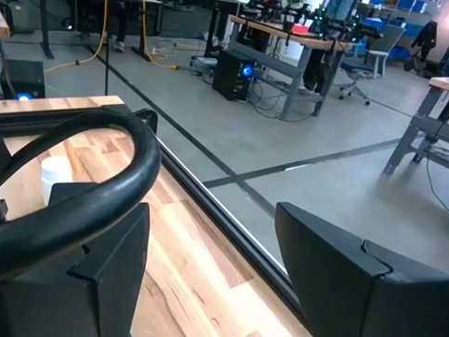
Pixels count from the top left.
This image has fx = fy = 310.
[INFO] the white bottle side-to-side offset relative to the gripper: Left 19.0 centimetres.
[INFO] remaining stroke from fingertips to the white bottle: 28.1 centimetres.
